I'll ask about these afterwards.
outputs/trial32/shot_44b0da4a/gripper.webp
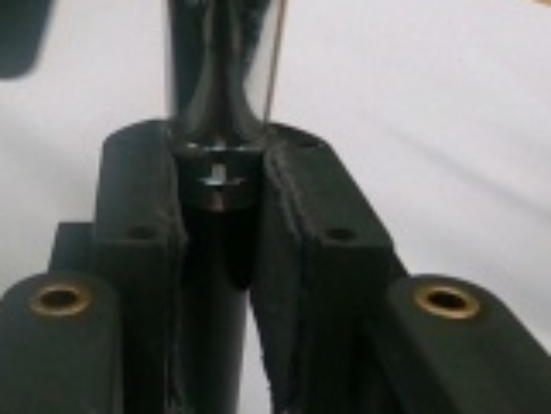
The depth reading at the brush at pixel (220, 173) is 9 cm.
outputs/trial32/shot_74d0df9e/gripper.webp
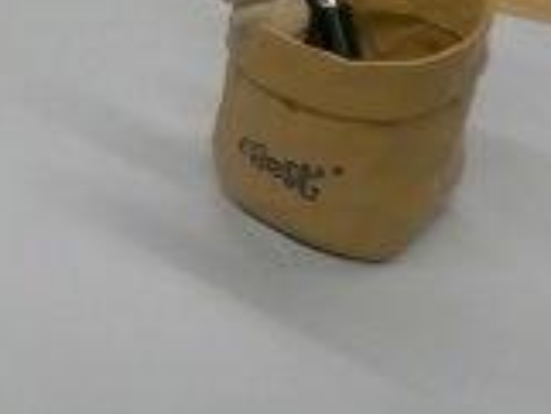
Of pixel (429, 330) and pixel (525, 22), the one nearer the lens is pixel (429, 330).
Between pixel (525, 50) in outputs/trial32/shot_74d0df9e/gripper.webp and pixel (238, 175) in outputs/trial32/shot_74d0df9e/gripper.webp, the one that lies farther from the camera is pixel (525, 50) in outputs/trial32/shot_74d0df9e/gripper.webp.
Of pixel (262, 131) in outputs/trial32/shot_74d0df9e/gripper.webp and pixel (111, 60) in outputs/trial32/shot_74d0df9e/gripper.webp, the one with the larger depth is pixel (111, 60) in outputs/trial32/shot_74d0df9e/gripper.webp.
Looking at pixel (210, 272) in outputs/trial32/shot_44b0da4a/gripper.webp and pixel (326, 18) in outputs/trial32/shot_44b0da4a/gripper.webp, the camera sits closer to pixel (210, 272) in outputs/trial32/shot_44b0da4a/gripper.webp.
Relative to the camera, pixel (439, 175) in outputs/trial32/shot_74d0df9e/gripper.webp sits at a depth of 24 cm.
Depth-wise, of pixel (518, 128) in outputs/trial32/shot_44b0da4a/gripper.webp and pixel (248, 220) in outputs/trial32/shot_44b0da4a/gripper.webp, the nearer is pixel (248, 220) in outputs/trial32/shot_44b0da4a/gripper.webp.
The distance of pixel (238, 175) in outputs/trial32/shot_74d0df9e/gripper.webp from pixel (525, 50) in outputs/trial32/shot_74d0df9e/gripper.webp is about 18 cm.
